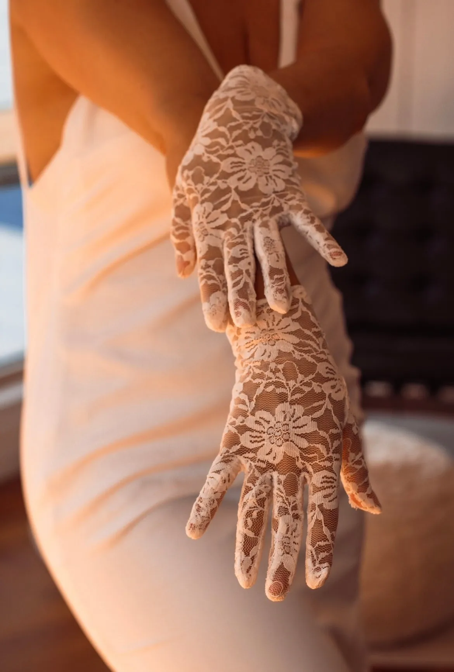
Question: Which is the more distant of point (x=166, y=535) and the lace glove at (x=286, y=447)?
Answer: Farther: point (x=166, y=535)

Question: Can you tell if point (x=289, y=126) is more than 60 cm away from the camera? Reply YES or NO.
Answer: YES

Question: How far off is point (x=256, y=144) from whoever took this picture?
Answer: The camera is 85 cm from point (x=256, y=144).

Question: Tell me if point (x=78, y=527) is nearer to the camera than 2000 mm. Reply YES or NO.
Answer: YES

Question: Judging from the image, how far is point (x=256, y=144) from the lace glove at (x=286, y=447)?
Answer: About 22 cm, straight-line.

